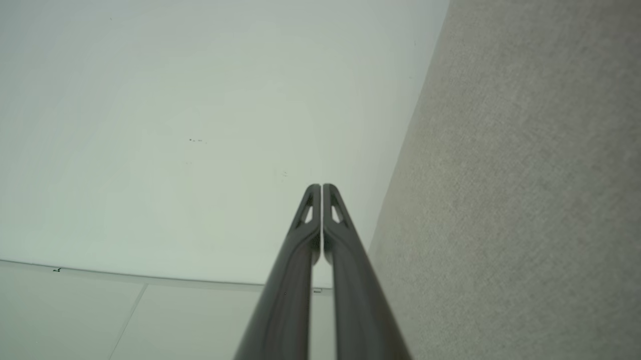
For pixel x=483, y=143 versus pixel x=75, y=197, the deeper object is pixel x=75, y=197.
From where the picture was taken, pixel x=435, y=258 is about 26.8 cm away.
In this image, the depth of pixel x=377, y=102 is roughly 59.7 cm.
When pixel x=591, y=153 and pixel x=275, y=60 are compared by camera distance, the farther is pixel x=275, y=60.
Pixel x=591, y=141 lies at roughly 12.4 cm from the camera.
Straight-line distance, pixel x=275, y=60 to pixel x=75, y=197: 85.2 cm.
